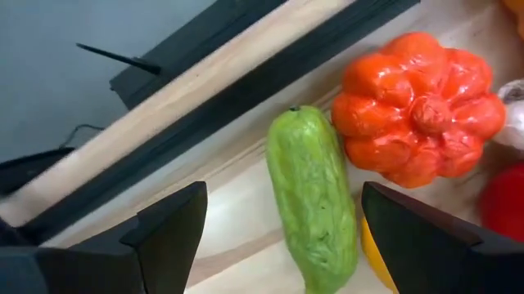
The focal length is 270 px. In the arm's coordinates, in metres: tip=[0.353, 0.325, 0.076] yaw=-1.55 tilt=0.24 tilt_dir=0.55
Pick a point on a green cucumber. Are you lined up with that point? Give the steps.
Green cucumber: pixel (306, 166)
Spot straight below the gripper: (290, 175)
Error right in the picture: about 0.009 m
Error up in the picture: about 0.005 m
Picture right, in the arm's axes = (cos(yaw), sin(yaw)) = (cos(-1.55), sin(-1.55)) = (0.021, -1.000)
Picture up, in the arm's axes = (-sin(yaw), cos(yaw)) = (1.000, 0.021)
Move = error right * picture right + error up * picture up = 0.009 * (0.021, -1.000) + 0.005 * (1.000, 0.021) = (0.005, -0.009) m
Target = tip + move = (0.353, 0.325) + (0.005, -0.009) = (0.358, 0.316) m
Length of the move = sqrt(0.005^2 + (-0.009)^2) = 0.010 m
Lined up (within 0.02 m)? 0.010 < 0.02, so yes
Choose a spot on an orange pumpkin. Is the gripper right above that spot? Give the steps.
Orange pumpkin: pixel (417, 111)
Spot straight below the gripper: (290, 175)
Error right in the picture: about 0.058 m
Error up in the picture: about 0.034 m
Picture right, in the arm's axes = (cos(yaw), sin(yaw)) = (cos(-1.55), sin(-1.55)) = (0.021, -1.000)
Picture up, in the arm's axes = (-sin(yaw), cos(yaw)) = (1.000, 0.021)
Move = error right * picture right + error up * picture up = 0.058 * (0.021, -1.000) + 0.034 * (1.000, 0.021) = (0.035, -0.057) m
Target = tip + move = (0.353, 0.325) + (0.035, -0.057) = (0.388, 0.268) m
Length of the move = sqrt(0.035^2 + (-0.057)^2) = 0.067 m
Lined up (within 0.02 m)? 0.067 >= 0.02, so no
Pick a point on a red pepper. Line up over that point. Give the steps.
Red pepper: pixel (503, 193)
Spot straight below the gripper: (290, 175)
Error right in the picture: about 0.120 m
Error up in the picture: about -0.012 m
Picture right, in the arm's axes = (cos(yaw), sin(yaw)) = (cos(-1.55), sin(-1.55)) = (0.021, -1.000)
Picture up, in the arm's axes = (-sin(yaw), cos(yaw)) = (1.000, 0.021)
Move = error right * picture right + error up * picture up = 0.120 * (0.021, -1.000) + (-0.012) * (1.000, 0.021) = (-0.009, -0.120) m
Target = tip + move = (0.353, 0.325) + (-0.009, -0.120) = (0.344, 0.205) m
Length of the move = sqrt((-0.009)^2 + (-0.120)^2) = 0.120 m
Lined up before moving (within 0.02 m)? 0.120 >= 0.02, so no
